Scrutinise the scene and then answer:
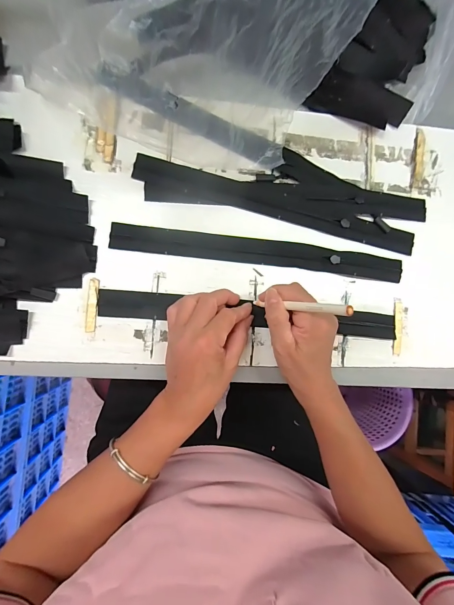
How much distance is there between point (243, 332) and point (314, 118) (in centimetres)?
28.3

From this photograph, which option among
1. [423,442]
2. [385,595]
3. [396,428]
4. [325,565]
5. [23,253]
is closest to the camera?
[385,595]

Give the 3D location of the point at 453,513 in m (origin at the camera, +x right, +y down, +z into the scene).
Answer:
(0.598, 0.557, 0.827)

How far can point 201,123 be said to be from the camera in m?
0.284

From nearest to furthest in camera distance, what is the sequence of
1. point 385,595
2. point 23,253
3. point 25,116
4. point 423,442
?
point 385,595
point 23,253
point 25,116
point 423,442

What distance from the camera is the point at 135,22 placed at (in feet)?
0.693

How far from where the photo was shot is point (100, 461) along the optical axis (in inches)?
12.73

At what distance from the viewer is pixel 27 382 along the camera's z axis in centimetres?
73.6

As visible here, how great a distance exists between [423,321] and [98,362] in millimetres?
501

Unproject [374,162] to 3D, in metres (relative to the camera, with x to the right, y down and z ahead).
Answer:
(0.189, -0.180, 0.402)

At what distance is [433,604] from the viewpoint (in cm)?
23.5

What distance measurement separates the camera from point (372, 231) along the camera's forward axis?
39.1 cm

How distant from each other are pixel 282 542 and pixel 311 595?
0.048 metres

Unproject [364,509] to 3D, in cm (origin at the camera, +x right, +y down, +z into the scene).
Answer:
(14.4, 21.7, 32.8)

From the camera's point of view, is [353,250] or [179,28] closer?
[179,28]

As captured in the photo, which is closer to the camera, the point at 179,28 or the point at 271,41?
the point at 179,28

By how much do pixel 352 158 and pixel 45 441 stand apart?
0.990 metres

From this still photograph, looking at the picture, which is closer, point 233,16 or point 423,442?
point 233,16

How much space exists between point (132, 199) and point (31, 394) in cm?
62.4

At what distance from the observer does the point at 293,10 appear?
0.233 meters

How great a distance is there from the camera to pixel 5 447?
68.1 cm

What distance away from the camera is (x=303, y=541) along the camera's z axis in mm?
268

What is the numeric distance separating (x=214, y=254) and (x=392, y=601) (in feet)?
1.074
